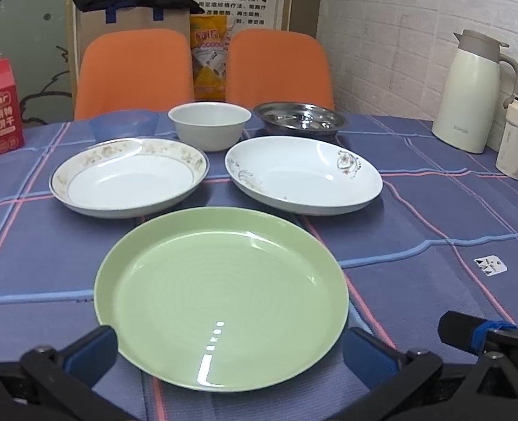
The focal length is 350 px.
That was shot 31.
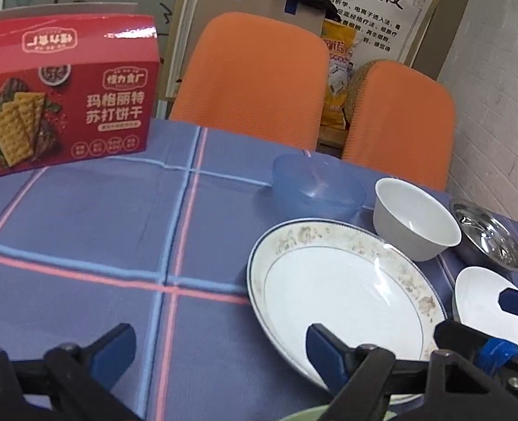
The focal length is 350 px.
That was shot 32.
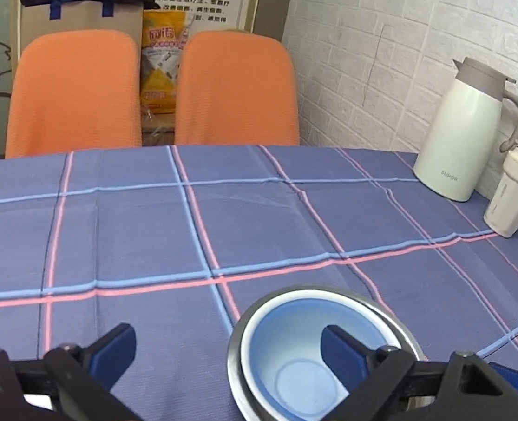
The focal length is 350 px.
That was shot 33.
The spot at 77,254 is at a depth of 29.3 cm.
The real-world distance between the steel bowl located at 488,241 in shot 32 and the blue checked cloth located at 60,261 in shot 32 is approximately 50.8 cm.
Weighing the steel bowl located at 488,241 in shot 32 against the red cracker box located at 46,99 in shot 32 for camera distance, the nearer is the red cracker box.
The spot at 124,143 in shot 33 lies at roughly 81.7 cm from the camera.
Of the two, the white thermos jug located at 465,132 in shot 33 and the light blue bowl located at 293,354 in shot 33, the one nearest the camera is the light blue bowl.
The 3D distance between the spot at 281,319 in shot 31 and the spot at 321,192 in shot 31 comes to 19.4 cm.
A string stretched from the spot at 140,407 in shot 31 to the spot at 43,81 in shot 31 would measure 157.1 cm.
